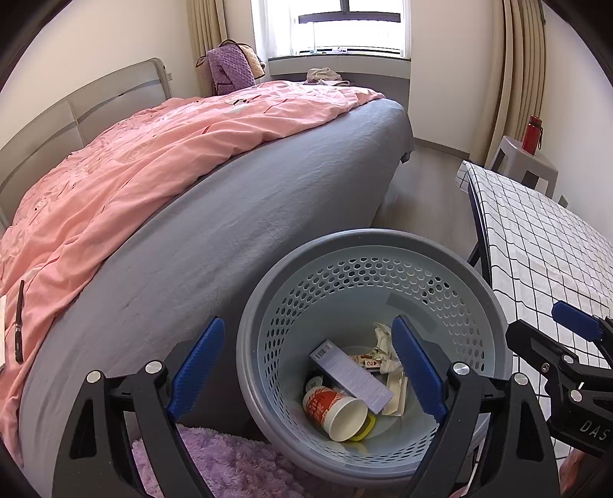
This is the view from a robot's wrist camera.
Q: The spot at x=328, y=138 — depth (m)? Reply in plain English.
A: From the lens, the spot at x=328, y=138 is about 0.461m away.
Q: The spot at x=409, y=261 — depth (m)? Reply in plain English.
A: From the lens, the spot at x=409, y=261 is about 0.276m away.
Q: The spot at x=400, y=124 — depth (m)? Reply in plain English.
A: From the lens, the spot at x=400, y=124 is about 0.785m away.
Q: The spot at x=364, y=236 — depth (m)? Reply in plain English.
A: From the lens, the spot at x=364, y=236 is about 0.273m away.
